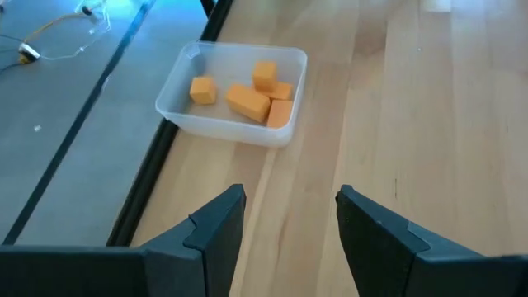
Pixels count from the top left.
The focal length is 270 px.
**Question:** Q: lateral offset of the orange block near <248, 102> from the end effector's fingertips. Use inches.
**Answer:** 1.5 inches left

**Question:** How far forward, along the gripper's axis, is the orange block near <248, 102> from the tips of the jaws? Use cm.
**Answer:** 29.3 centimetres

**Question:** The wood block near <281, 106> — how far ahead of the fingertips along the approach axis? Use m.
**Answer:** 0.293 metres

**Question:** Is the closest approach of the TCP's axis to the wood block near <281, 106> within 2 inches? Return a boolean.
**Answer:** True

